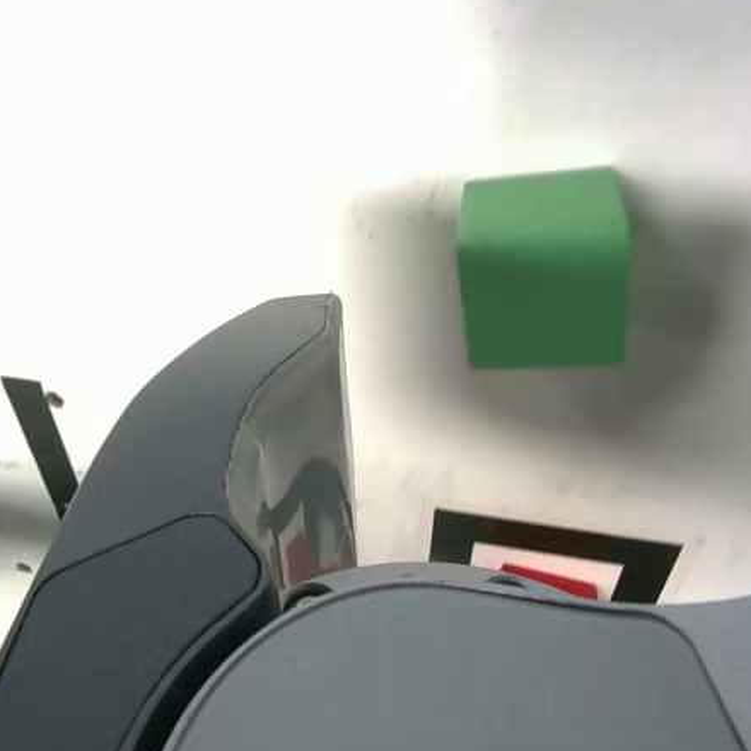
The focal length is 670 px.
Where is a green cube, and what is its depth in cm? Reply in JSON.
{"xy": [543, 267], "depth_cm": 16.2}
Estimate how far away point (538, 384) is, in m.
0.231
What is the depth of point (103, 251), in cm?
23.7
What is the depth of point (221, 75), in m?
0.191
